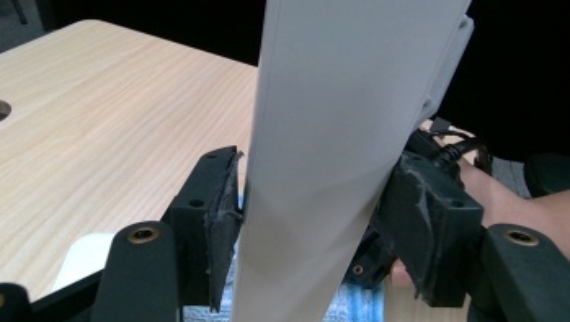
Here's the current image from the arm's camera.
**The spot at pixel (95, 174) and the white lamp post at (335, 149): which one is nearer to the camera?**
The white lamp post at (335, 149).

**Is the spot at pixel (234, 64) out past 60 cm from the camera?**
No.

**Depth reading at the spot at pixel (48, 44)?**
About 46.5 cm.

